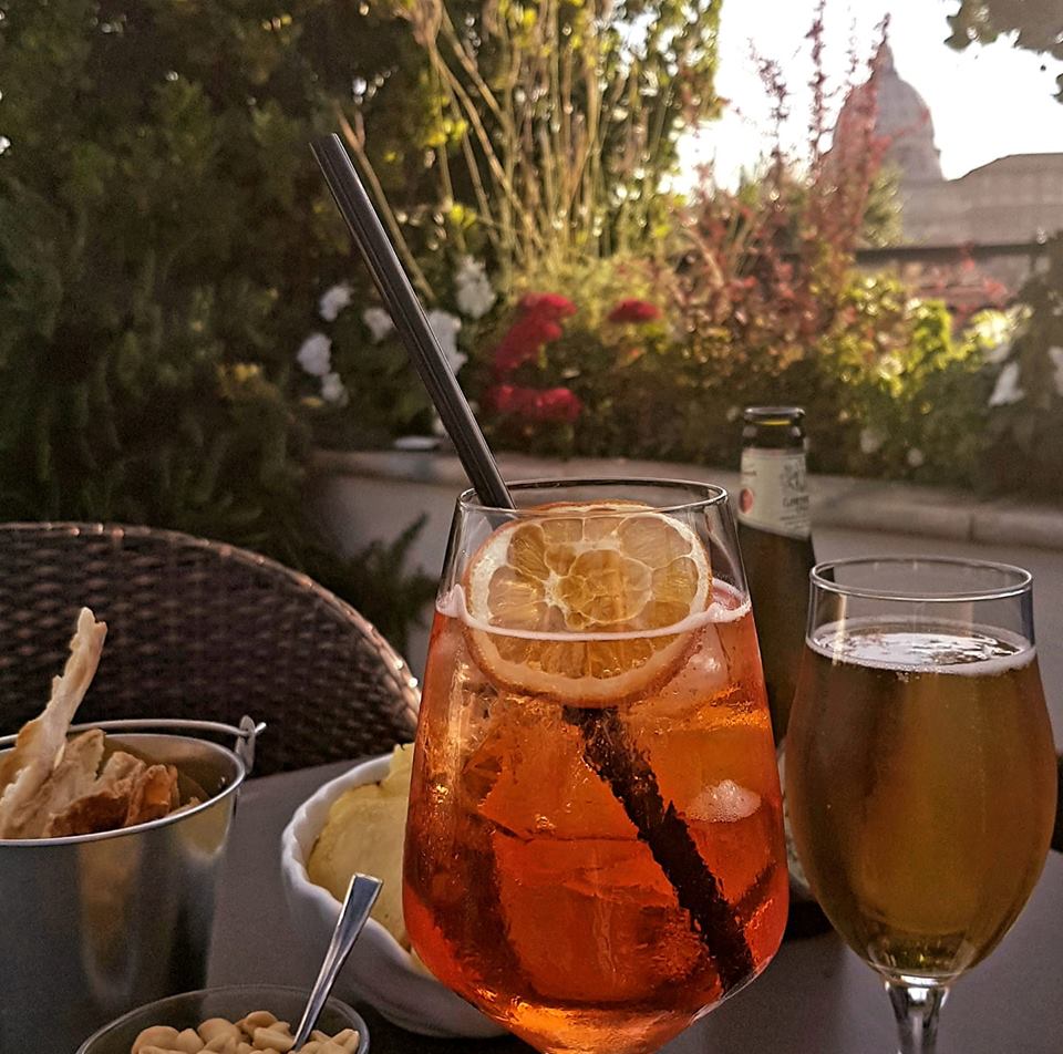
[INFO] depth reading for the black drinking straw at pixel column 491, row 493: 46 centimetres
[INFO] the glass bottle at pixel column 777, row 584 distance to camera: 64 centimetres
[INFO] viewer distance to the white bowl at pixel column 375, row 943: 49 centimetres
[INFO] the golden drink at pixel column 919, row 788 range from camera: 47 centimetres
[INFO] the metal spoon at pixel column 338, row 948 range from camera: 48 centimetres
